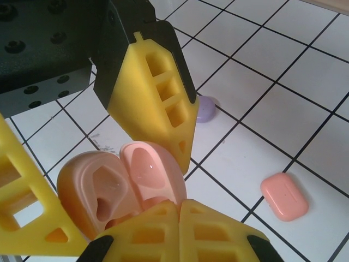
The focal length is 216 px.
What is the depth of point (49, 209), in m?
0.066
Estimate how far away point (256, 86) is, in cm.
37.9
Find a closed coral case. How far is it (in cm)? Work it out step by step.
Location: (283, 196)
Edge pixels: (270, 206), (298, 188)
Span in the image = sqrt((298 - 270)^2 + (206 - 188)^2) = 33 px
True span ≈ 4.4 cm
Depth = focal length * true span / span in the image = 216 * 4.4 / 33 = 28.8 cm
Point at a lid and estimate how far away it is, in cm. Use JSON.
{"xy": [150, 169], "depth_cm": 8.6}
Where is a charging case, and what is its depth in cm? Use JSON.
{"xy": [109, 185], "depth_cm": 8.6}
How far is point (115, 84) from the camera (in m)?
0.108
